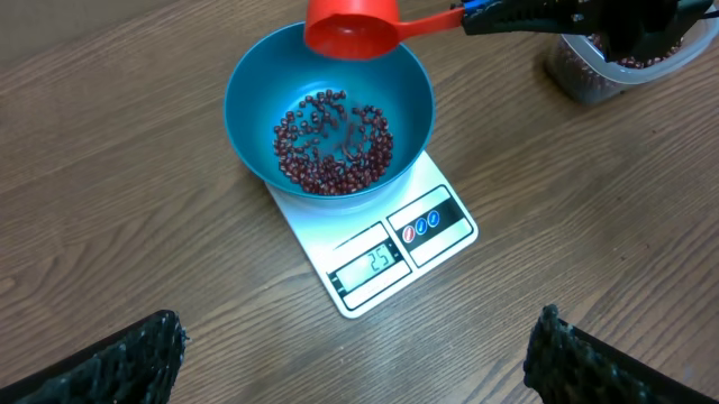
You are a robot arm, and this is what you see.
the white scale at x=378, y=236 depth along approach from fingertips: 21.9 centimeters
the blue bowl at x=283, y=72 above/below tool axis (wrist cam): Up 3.2 centimeters
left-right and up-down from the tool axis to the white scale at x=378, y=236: Right 1.6 centimeters, then down 10.4 centimeters
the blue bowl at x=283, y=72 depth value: 33.7 centimeters
